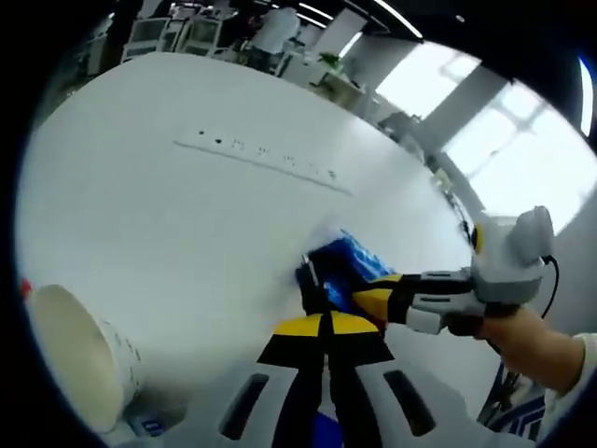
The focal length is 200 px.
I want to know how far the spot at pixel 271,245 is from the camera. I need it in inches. about 7.8 in
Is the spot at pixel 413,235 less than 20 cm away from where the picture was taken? no
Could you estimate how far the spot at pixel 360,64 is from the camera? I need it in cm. about 362.4 cm
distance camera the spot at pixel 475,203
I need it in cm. about 169.1 cm
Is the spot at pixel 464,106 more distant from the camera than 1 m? yes
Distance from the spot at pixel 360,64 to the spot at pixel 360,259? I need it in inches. about 216.9 in
